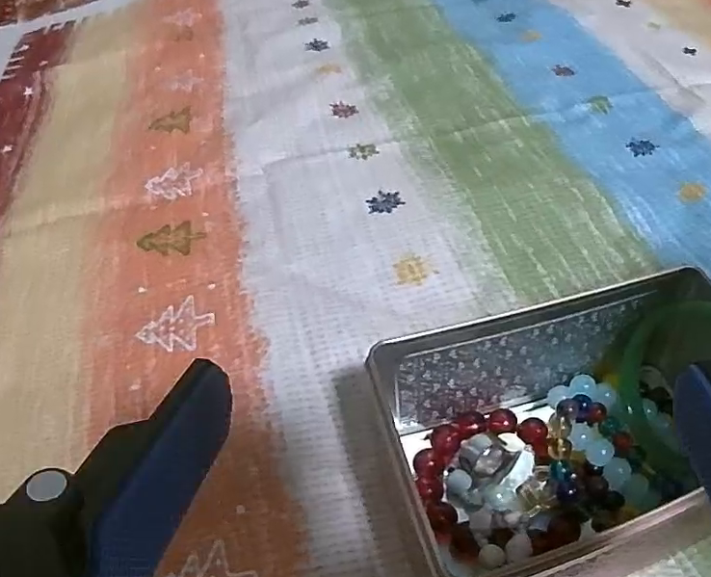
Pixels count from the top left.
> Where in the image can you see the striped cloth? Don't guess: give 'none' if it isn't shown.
column 489, row 113
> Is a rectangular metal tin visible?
Yes.
